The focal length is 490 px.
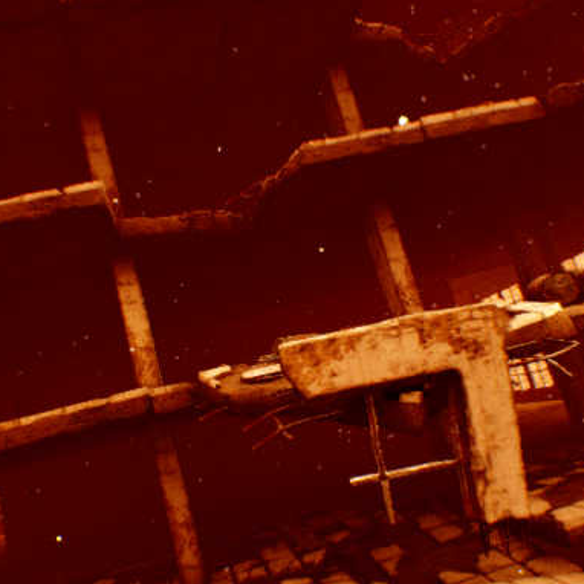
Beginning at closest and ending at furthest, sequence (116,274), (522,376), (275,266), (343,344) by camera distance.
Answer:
1. (343,344)
2. (116,274)
3. (275,266)
4. (522,376)

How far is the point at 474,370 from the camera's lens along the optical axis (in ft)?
12.6

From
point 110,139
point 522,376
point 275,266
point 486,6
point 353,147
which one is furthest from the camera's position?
point 522,376

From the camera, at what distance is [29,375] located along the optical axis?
14732 millimetres

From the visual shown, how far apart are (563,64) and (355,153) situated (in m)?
8.58

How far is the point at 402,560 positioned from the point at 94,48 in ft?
31.6

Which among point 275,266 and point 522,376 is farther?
point 522,376

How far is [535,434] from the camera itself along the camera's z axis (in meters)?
13.5

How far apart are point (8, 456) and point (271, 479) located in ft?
31.8

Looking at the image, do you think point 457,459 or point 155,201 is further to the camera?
point 155,201

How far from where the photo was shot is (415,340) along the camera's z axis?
3.80m

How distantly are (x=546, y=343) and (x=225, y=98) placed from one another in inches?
305

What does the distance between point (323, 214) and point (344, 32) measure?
333cm

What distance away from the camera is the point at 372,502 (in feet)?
34.9

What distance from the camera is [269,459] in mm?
15507

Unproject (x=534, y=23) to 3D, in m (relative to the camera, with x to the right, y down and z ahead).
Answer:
(4.93, -5.48, 11.38)

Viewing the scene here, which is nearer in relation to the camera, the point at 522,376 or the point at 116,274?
the point at 116,274

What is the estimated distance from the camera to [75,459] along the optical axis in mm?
14297

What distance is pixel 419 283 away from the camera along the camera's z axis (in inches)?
722

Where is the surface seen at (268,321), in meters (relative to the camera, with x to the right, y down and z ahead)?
(-0.88, 1.09, 16.81)

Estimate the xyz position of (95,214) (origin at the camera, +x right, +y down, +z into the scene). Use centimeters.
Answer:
(-289, -111, 700)

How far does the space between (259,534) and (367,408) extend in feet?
24.1

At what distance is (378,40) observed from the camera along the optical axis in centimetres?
1030
